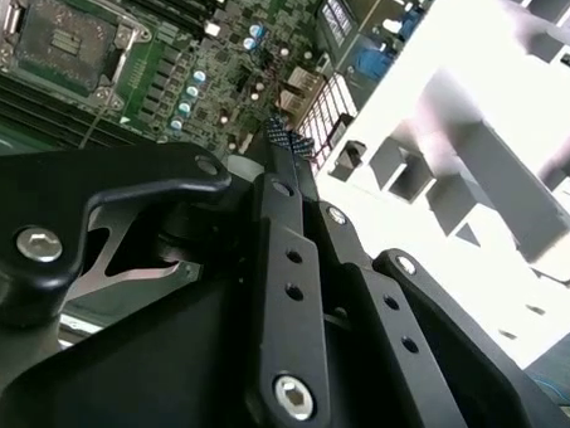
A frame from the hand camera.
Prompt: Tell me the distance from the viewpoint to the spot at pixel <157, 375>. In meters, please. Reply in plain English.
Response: From the viewpoint of this photo, the spot at pixel <157, 375> is 0.07 m away.

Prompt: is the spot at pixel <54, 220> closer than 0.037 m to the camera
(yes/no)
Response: No.

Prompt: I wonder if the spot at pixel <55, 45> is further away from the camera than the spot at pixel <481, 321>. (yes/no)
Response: No.

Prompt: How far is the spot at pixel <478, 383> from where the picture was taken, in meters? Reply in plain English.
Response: Relative to the camera, the spot at pixel <478, 383> sits at a depth of 0.10 m.

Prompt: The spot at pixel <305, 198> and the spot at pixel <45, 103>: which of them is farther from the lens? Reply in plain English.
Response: Of the spot at pixel <305, 198> and the spot at pixel <45, 103>, the one sitting further away is the spot at pixel <45, 103>.

